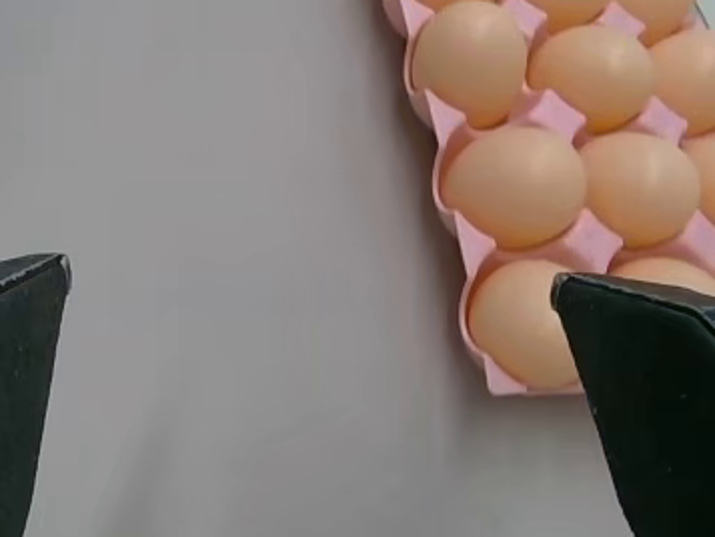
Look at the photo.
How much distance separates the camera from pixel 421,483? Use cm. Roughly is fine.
Roughly 24 cm from the viewpoint.
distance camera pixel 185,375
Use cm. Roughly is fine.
Around 23 cm.
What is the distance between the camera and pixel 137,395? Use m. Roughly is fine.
That's 0.22 m.
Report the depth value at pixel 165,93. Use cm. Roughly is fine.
Somewhere near 27 cm.
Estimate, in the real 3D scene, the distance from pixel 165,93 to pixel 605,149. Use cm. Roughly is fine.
Looks like 15 cm.
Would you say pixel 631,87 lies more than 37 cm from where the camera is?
No
